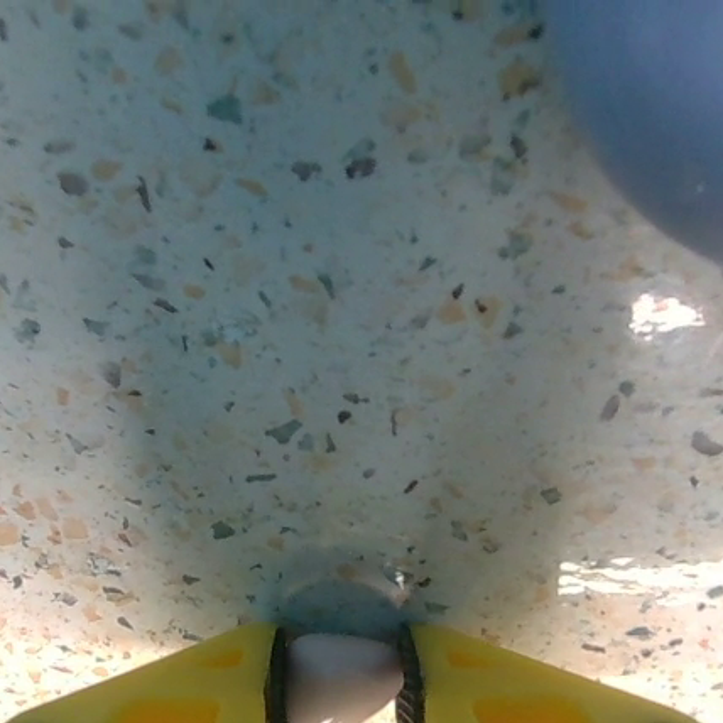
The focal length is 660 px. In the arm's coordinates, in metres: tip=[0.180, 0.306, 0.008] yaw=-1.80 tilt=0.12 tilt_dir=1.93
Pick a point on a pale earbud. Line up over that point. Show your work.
Pale earbud: pixel (343, 679)
Where the gripper would land: (343, 657)
Error right in the image ≈ 0.001 m
Error up in the image ≈ 0.005 m, after correcting for the viewing angle (in raw pixels, the point is below the landing spot)
Image right, in the arm's axes = (cos(yaw), sin(yaw)) = (cos(-1.80), sin(-1.80)) = (-0.227, -0.974)
Image up, in the arm's axes = (-sin(yaw), cos(yaw)) = (0.974, -0.227)
Move = error right · image right + error up · image up = 0.001 · (-0.227, -0.974) + 0.005 · (0.974, -0.227) = (0.005, -0.002) m
Goal = tip + move = (0.180, 0.306) + (0.005, -0.002) = (0.185, 0.304) m
Distance to move = √(0.005² + (-0.002)²) = 0.005 m
Already lined up (within 0.02 m)? 0.005 < 0.02, so yes
